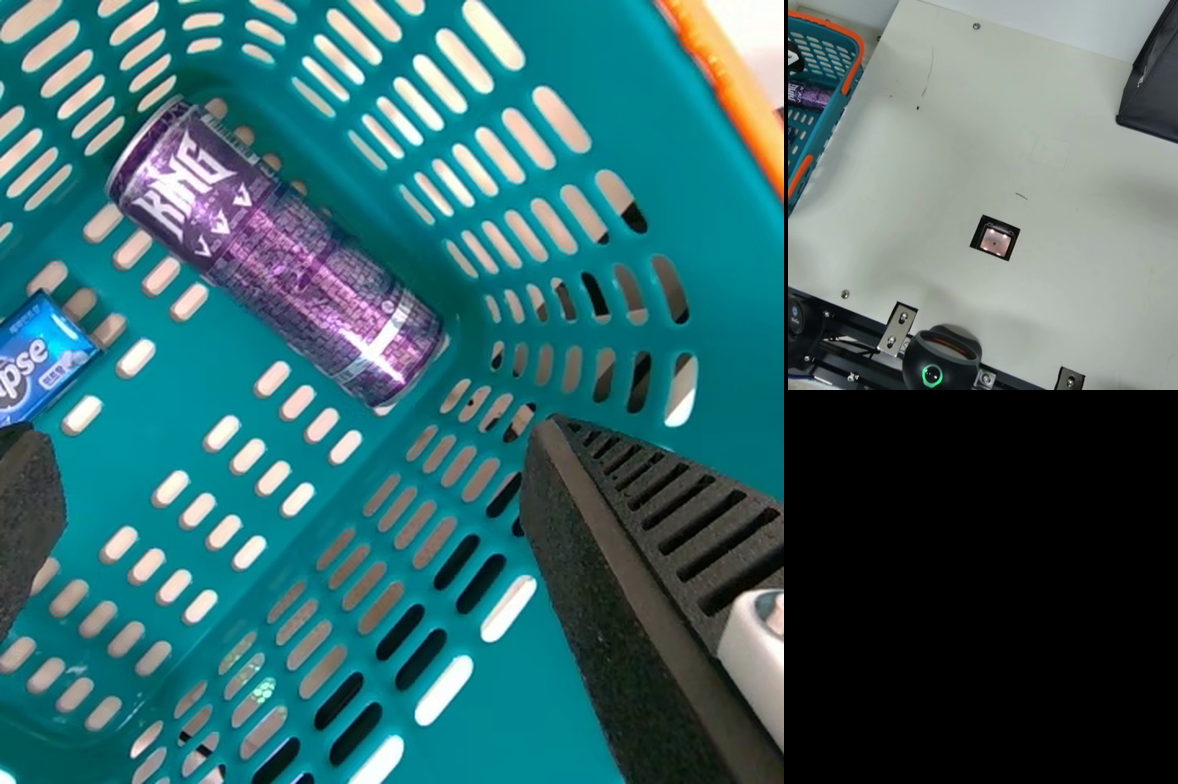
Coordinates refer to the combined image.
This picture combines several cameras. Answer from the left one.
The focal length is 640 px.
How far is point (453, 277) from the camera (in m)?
0.325
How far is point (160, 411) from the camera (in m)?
0.314
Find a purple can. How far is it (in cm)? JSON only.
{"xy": [280, 258], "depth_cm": 26.4}
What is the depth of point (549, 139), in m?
0.215
